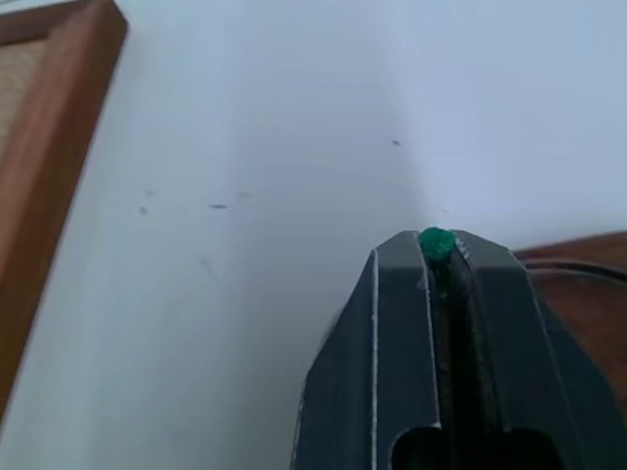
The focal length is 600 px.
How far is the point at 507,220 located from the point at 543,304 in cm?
8.1

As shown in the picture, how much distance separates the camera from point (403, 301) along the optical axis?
7.1 centimetres

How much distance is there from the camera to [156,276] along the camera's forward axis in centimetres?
16.5

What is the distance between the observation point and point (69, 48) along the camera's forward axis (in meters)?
0.202

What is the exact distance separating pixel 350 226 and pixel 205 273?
40 millimetres

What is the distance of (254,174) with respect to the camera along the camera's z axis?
175 mm

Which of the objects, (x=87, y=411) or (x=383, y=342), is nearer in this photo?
(x=383, y=342)

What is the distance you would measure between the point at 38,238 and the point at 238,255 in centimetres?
5.5

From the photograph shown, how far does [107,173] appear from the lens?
0.619ft

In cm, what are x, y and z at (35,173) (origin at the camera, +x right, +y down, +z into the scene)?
(-7.7, -1.7, 17.4)

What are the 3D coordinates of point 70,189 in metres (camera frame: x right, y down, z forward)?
(-0.070, -0.013, 0.181)

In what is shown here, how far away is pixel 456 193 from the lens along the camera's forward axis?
15.5 centimetres

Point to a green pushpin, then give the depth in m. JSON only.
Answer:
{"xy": [432, 244], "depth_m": 0.091}

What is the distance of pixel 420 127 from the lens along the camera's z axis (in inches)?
6.68

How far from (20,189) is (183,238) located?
47mm

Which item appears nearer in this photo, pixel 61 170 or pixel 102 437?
pixel 102 437

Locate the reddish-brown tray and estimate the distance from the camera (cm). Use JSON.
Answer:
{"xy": [623, 307], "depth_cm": 11.9}

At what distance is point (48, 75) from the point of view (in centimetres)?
19.9

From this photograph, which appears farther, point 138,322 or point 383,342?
point 138,322
